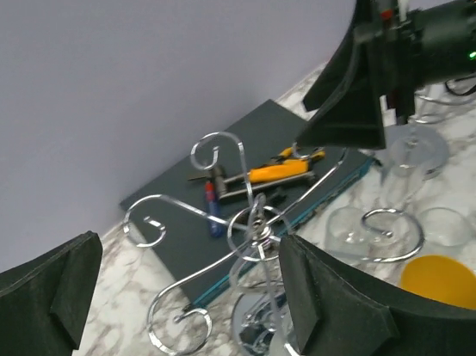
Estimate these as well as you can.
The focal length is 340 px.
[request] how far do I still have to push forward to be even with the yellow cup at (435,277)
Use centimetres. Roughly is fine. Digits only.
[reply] 11
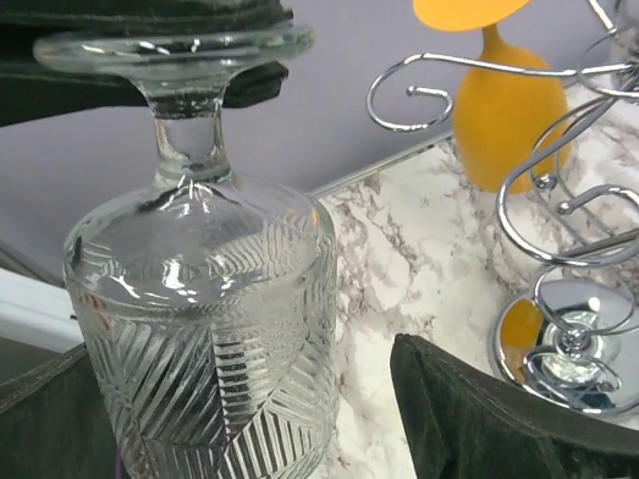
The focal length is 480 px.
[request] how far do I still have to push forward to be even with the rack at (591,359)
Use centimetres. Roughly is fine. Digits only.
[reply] 14
